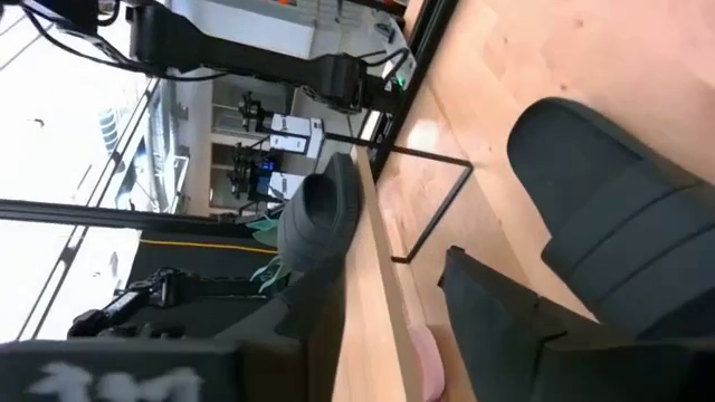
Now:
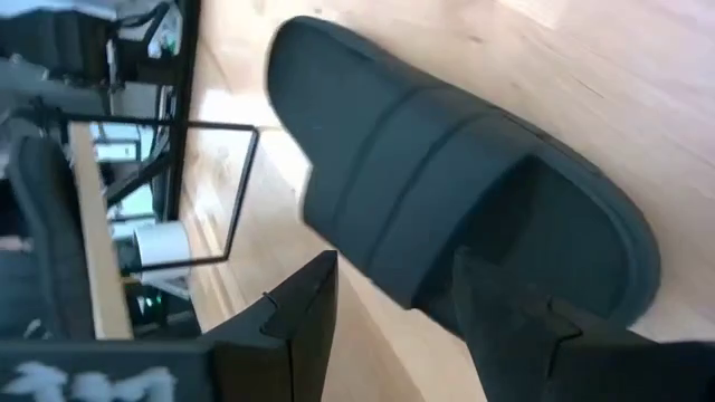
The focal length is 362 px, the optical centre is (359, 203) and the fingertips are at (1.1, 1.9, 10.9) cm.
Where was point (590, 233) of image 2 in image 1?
out of view
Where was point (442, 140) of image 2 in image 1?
[699, 232]
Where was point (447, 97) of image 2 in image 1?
[705, 197]
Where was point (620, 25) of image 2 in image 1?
out of view
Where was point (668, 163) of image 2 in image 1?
out of view
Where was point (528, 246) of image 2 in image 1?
out of view
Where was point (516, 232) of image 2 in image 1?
out of view
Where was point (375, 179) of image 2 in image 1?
[627, 244]
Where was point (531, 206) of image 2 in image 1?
out of view
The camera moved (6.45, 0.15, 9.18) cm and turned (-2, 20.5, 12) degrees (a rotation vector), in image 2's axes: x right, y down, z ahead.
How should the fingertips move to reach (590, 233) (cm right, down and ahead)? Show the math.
Same point in image 1: out of view, so can't triangulate
Estimated depth: about 11.3 cm
Right of the camera = (x - centre x) * depth / focal length = (590 - 359) * 11.3 / 362 = 7.2 cm
Down from the camera = (y - centre y) * depth / focal length = (233 - 203) * 11.3 / 362 = 0.9 cm
From the fingertips = (right, down, depth) - fingertips = (7.2, 0.9, 11.3) - (1.1, 1.9, 10.9) = (6.1, -1.0, 0.4) cm
Between the fingers? no
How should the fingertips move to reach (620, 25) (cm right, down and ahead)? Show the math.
Same point in image 1: out of view, so can't triangulate
Estimated depth: about 12.6 cm
Right of the camera: about 9.2 cm
Down from the camera: about -6.3 cm
From the fingertips = (right, down, depth) - fingertips = (9.2, -6.3, 12.6) - (1.1, 1.9, 10.9) = (8.1, -8.2, 1.7) cm
Between the fingers? no
